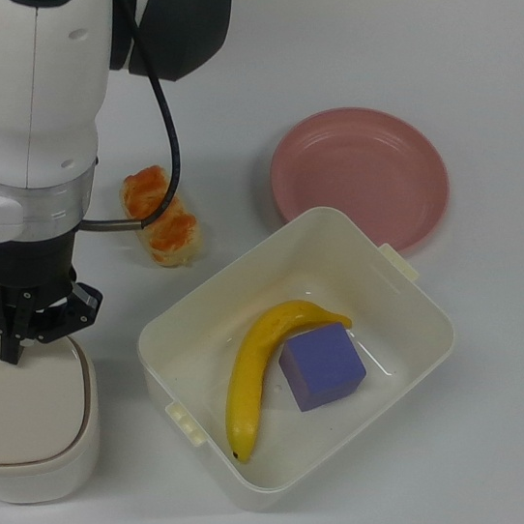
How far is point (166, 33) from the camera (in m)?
0.516
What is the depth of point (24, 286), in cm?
57.5
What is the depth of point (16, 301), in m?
0.628
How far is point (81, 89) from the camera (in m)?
0.450
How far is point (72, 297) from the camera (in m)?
0.621
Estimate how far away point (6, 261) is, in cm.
55.4
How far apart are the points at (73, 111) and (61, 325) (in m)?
0.215
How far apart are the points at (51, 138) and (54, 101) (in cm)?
2.7
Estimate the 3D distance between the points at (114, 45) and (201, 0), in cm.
5.9
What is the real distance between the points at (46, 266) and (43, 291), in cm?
4.8
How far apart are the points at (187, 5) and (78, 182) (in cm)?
12.2
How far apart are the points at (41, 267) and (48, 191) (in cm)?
7.9
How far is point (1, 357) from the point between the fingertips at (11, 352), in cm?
1.3
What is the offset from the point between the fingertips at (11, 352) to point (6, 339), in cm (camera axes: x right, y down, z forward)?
0.3, -1.1, -3.2
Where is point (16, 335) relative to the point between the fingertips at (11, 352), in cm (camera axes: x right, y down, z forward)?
1.3, -1.5, -4.2
